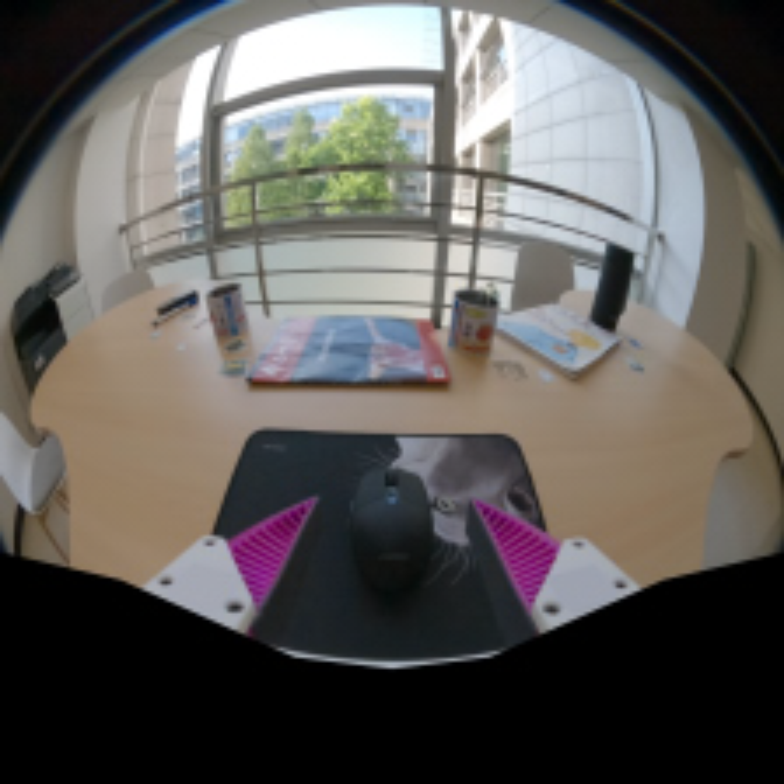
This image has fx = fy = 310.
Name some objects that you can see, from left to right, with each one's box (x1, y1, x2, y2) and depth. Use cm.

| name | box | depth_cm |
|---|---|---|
| colorful mug | [206, 284, 248, 340] | 48.6 |
| black mouse pad | [214, 430, 546, 662] | 18.2 |
| black computer mouse | [350, 469, 434, 592] | 21.2 |
| colorful mug | [448, 290, 497, 354] | 43.6 |
| white book | [497, 304, 620, 378] | 50.8 |
| white chair | [511, 242, 574, 312] | 122.0 |
| black cylindrical speaker | [592, 245, 634, 332] | 50.7 |

